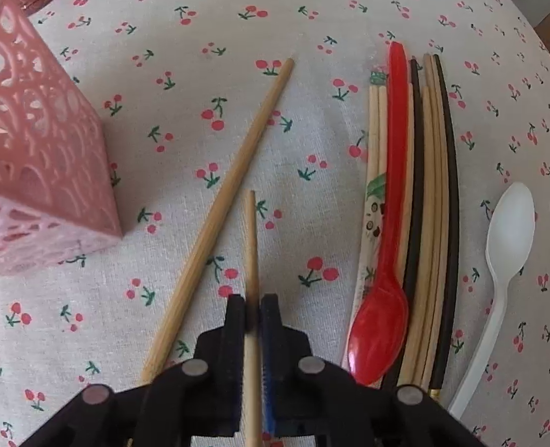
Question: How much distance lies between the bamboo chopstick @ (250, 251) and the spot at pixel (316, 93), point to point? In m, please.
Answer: Roughly 0.088m.

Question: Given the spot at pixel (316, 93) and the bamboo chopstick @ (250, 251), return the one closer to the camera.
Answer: The nearer one is the bamboo chopstick @ (250, 251).

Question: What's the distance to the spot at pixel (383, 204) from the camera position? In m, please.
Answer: About 0.141m from the camera.

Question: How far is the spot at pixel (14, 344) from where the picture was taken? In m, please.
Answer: I'd estimate 0.113m.

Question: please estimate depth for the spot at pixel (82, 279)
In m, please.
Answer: The depth is 0.126m.

